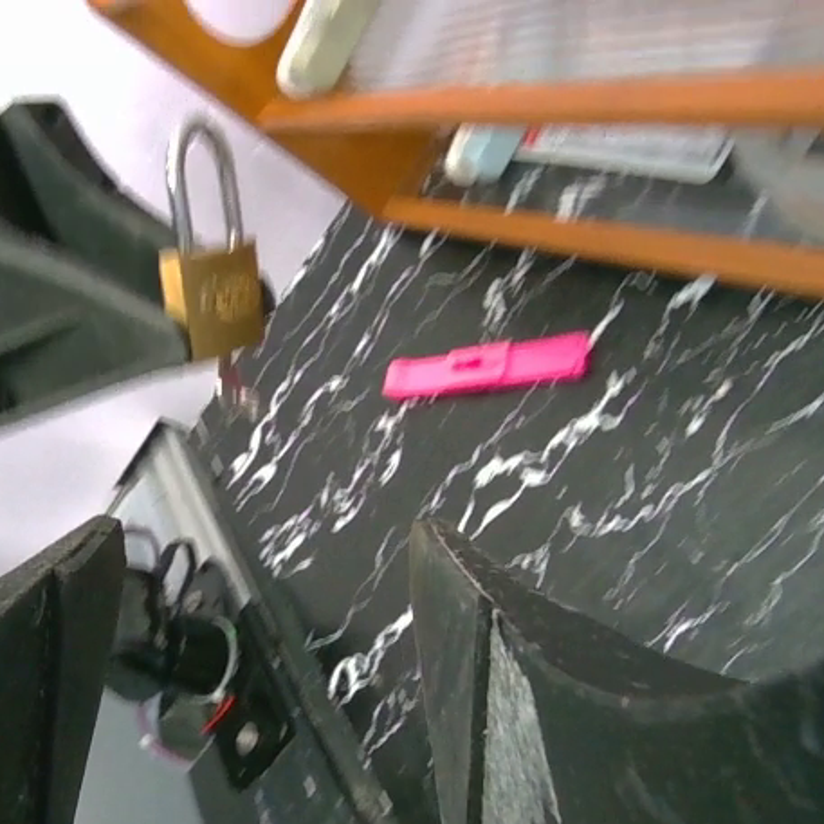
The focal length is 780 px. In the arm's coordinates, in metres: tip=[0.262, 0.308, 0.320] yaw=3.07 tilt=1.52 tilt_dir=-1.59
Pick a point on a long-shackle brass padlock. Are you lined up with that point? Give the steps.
Long-shackle brass padlock: at (210, 278)
Spot straight below the gripper: (813, 771)
Offset right in the image: about -0.021 m
Offset up in the image: about 0.087 m
Image right, in the arm's axes = (cos(yaw), sin(yaw)) = (cos(3.07), sin(3.07)) = (-0.997, 0.072)
Image up, in the arm's axes = (-sin(yaw), cos(yaw)) = (-0.072, -0.997)
Move = offset right * image right + offset up * image up = -0.021 * (-0.997, 0.072) + 0.087 * (-0.072, -0.997) = (0.015, -0.088) m
Goal = tip + move = (0.262, 0.308) + (0.015, -0.088) = (0.277, 0.220) m
Distance to move = sqrt(0.015^2 + (-0.088)^2) = 0.089 m
Lined up (within 0.02 m)? 0.089 >= 0.02, so no
